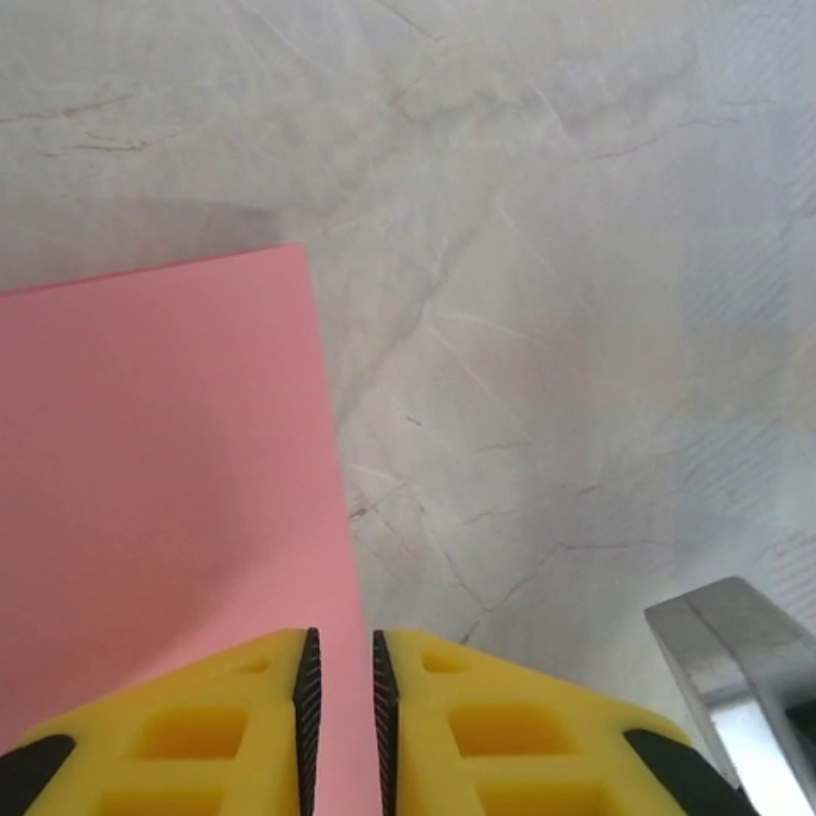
For the fingertips to be even with the pink paper seen at (72, 485), the arm must advance 1.2 cm.
In the wrist view, the vertical jog that puts the tool tip in line with the pink paper seen at (72, 485) is 2.2 cm up.
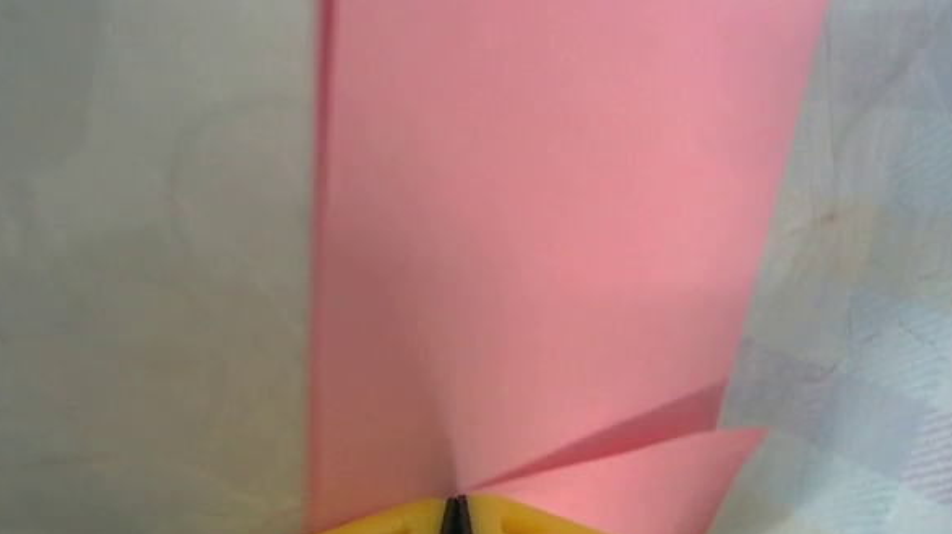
For the fingertips to be even with the pink paper seen at (566, 75), the arm must advance 1.9 cm.
In the wrist view, the vertical jog that puts the tool tip in line with the pink paper seen at (566, 75) is 6.0 cm up.
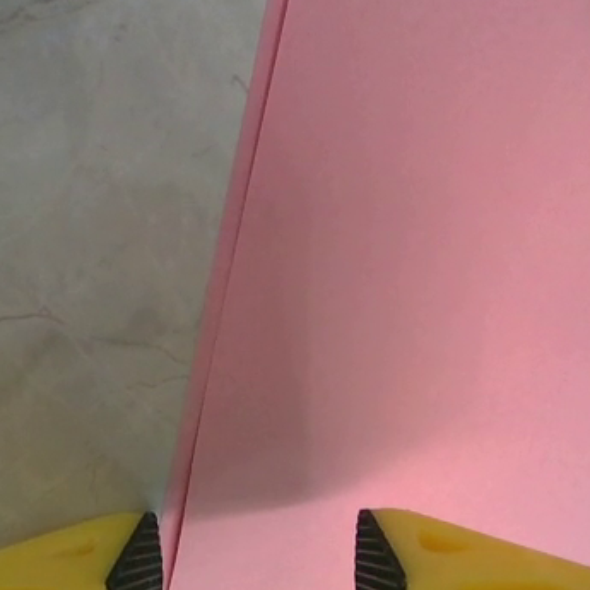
For the fingertips to be even with the pink sheet seen at (477, 209), the arm must advance 2.1 cm.
In the wrist view, the vertical jog that puts the tool tip in line with the pink sheet seen at (477, 209) is 4.1 cm up.
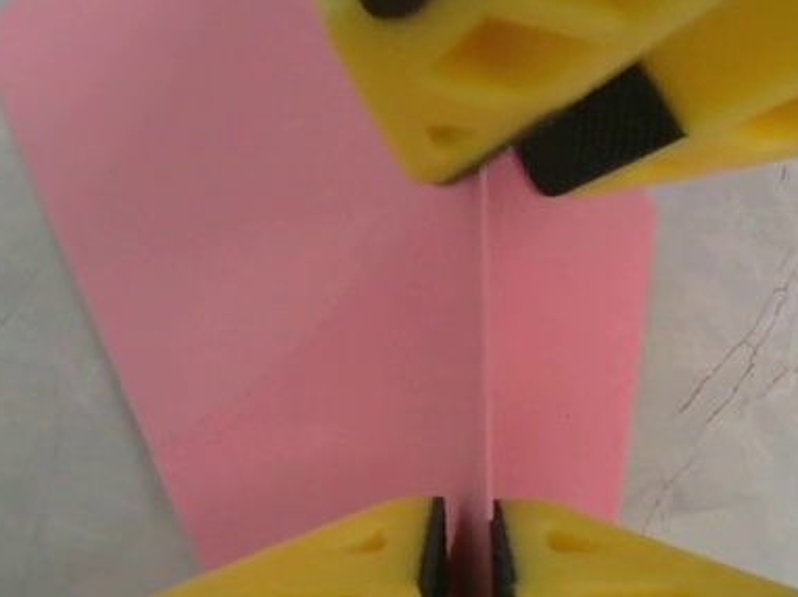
For the fingertips to be even with the pink paper seen at (326, 328), the arm must advance 4.7 cm.
